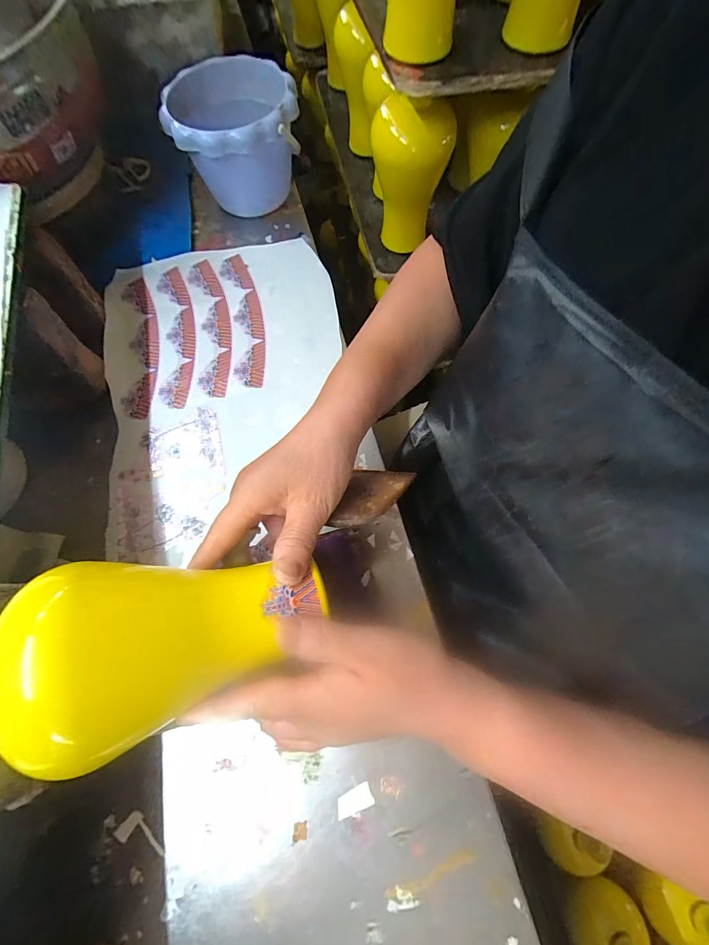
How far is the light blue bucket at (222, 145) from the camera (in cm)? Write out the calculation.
Endpoints: (237, 54), (237, 217)
Physical size ≈ 20.7 cm
Size in the image = 217 − 54 = 163 px
Focal length ≈ 380 px
Depth = focal length × physical size / size in the image = 380 × 20.7 / 163 = 48.3 cm
